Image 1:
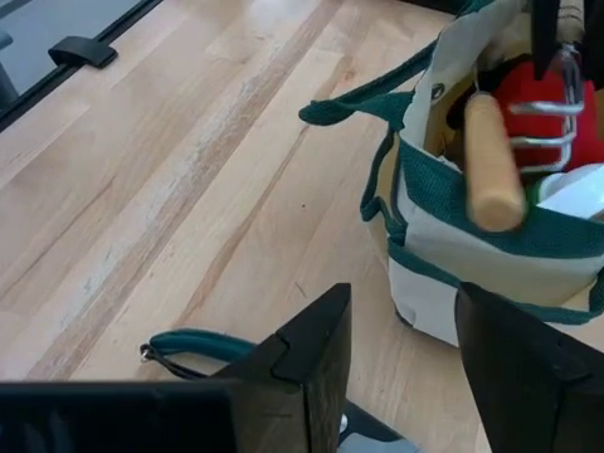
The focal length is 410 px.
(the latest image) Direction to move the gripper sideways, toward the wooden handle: right.
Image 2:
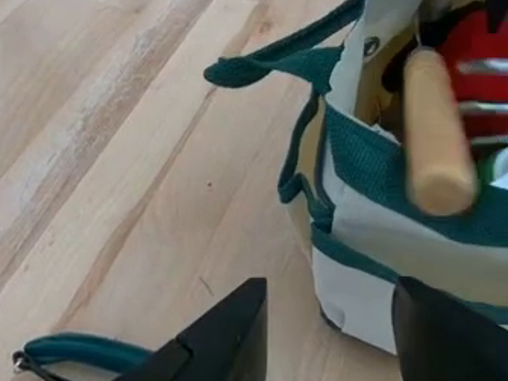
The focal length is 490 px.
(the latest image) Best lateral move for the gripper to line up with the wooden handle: right.
